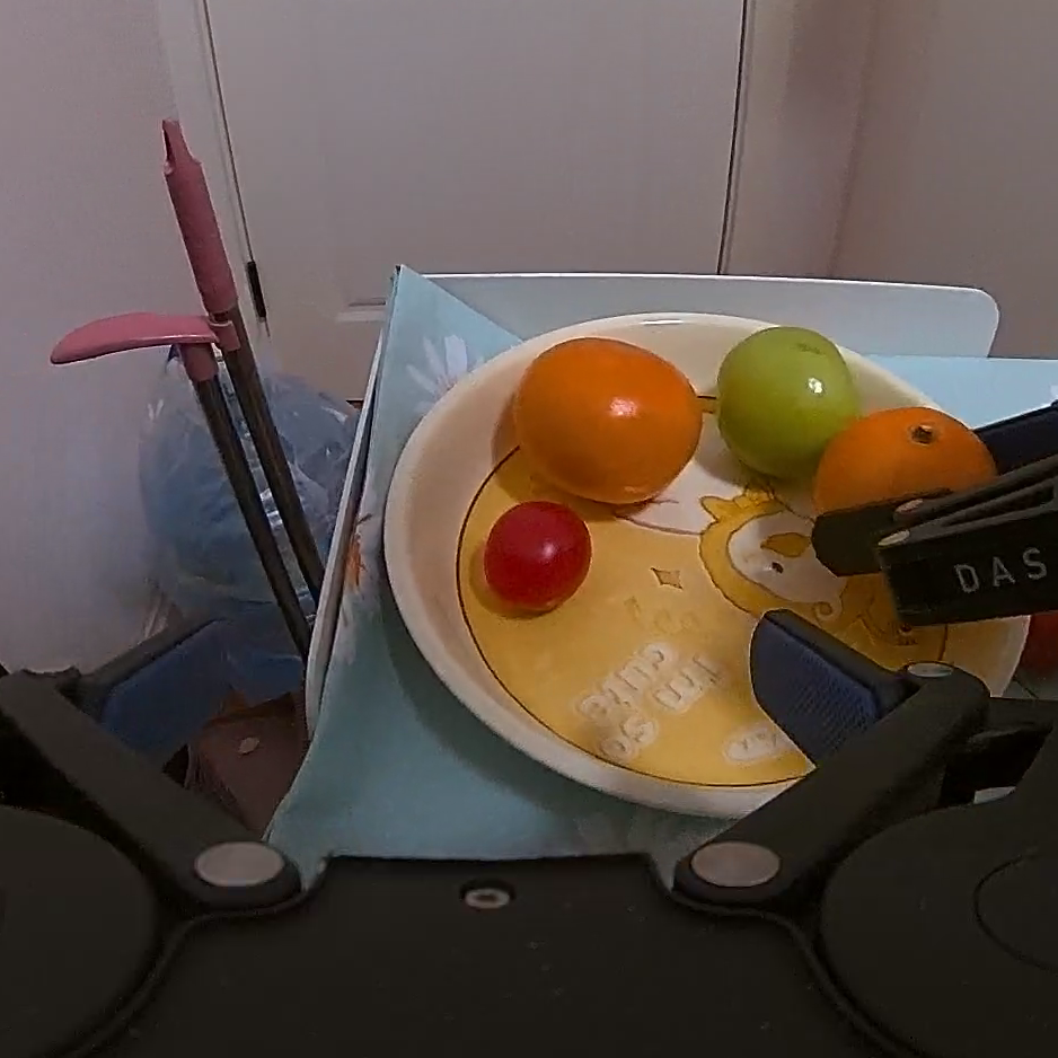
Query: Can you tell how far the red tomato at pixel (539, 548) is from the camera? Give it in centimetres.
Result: 23.9
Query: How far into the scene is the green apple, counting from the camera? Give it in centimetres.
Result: 26.2
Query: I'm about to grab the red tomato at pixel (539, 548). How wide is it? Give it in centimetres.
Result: 3.1
